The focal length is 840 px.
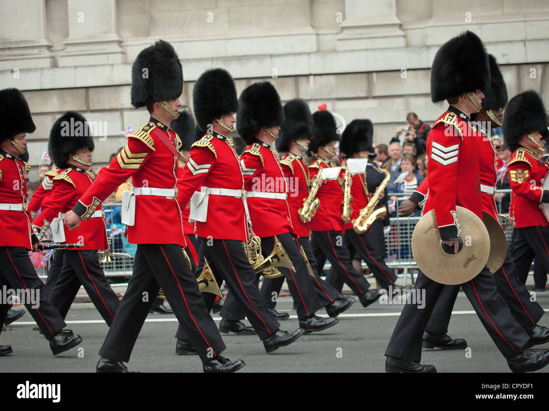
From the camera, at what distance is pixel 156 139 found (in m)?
5.24

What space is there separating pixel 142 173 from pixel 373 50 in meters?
9.81

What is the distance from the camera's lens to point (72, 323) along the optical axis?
28.1ft

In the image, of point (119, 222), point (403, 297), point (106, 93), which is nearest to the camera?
point (403, 297)

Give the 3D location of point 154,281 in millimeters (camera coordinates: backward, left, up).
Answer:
(-5215, 749, -474)

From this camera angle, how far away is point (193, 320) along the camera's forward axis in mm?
5118

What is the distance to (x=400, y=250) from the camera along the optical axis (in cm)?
1087

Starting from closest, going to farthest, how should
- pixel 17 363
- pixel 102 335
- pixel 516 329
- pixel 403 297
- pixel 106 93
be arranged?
pixel 516 329 < pixel 17 363 < pixel 102 335 < pixel 403 297 < pixel 106 93

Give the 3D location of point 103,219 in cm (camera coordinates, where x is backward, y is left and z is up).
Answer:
(-754, 155, -13)

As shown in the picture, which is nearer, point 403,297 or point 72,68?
point 403,297

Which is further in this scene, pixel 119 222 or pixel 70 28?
pixel 70 28

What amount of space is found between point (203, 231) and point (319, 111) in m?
4.12

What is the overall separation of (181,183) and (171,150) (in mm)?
789

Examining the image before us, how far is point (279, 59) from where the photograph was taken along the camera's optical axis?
14.8 meters

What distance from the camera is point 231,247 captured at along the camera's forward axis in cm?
616

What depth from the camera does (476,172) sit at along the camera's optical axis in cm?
499

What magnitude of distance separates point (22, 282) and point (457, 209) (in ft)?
11.7

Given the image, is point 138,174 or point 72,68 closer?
point 138,174

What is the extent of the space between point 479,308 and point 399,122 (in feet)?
32.6

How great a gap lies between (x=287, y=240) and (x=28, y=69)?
10.3 meters

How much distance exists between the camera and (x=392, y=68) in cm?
1437

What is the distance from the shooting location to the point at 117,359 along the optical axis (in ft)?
16.9

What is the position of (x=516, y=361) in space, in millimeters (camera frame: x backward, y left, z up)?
(-4710, -1364, -882)
